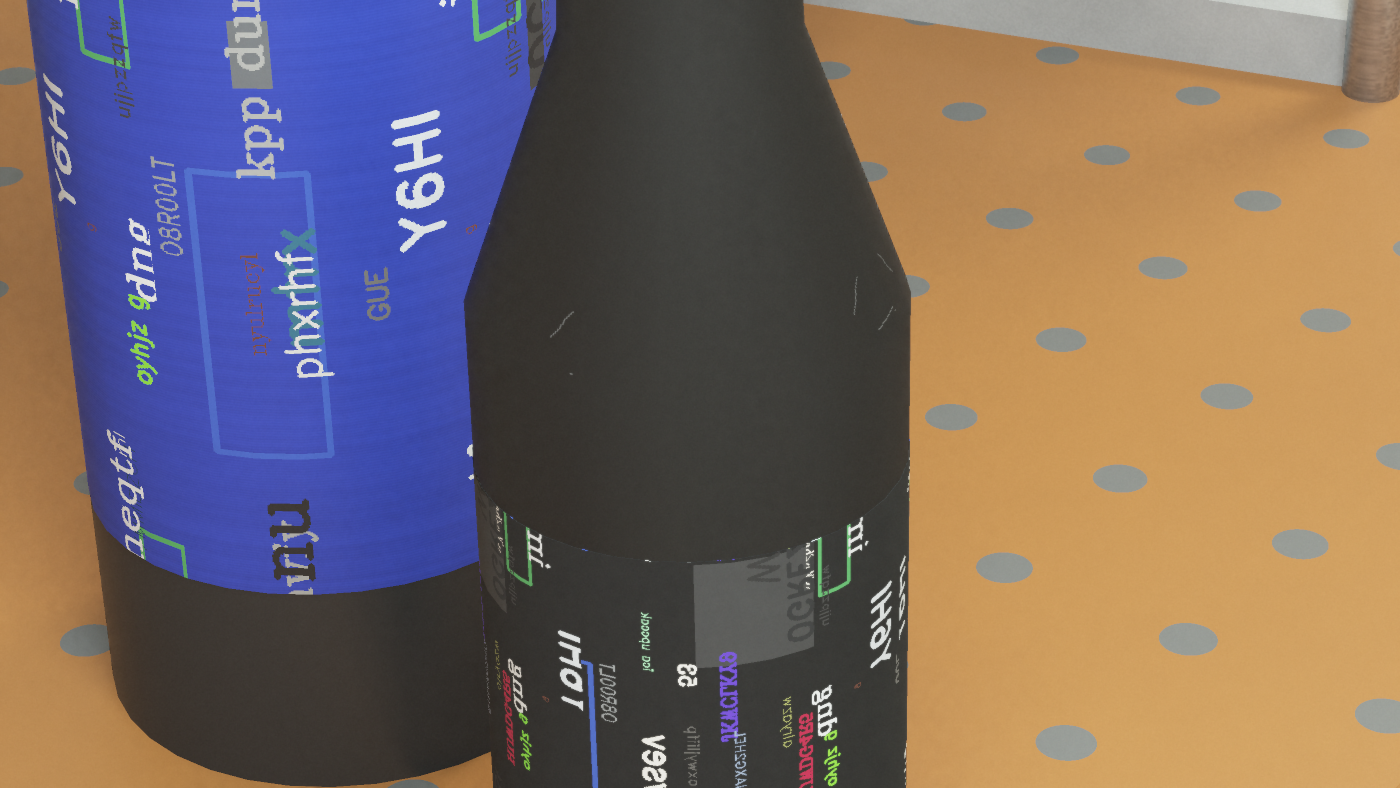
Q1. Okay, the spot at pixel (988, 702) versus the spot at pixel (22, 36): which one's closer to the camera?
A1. spot at pixel (988, 702)

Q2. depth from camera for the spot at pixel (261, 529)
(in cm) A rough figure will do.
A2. 57

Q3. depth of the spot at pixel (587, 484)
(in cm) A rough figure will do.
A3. 45

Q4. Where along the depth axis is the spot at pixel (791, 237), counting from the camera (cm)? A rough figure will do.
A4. 44

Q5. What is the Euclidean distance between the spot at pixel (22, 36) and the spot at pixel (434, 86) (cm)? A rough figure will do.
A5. 37

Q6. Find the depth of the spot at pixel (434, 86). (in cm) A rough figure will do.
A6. 54

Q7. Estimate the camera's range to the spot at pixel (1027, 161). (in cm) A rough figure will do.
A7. 81

